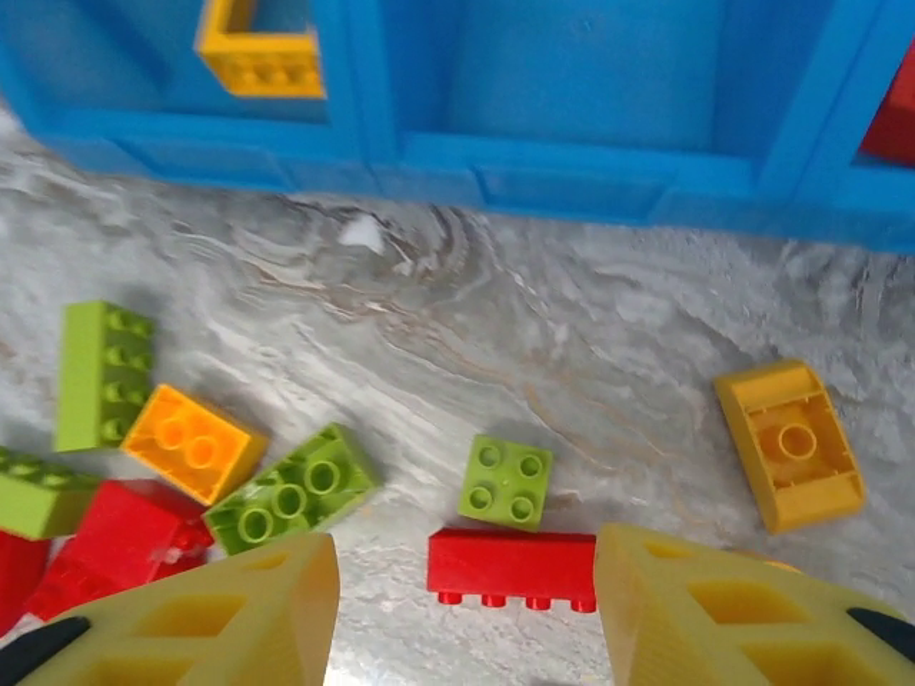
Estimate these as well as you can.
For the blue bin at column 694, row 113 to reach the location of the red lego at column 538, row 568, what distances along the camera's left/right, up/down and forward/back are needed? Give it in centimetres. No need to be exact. 8 left, 19 down, 6 back
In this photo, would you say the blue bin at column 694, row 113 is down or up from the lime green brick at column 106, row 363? up
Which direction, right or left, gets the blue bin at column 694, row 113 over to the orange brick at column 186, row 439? left
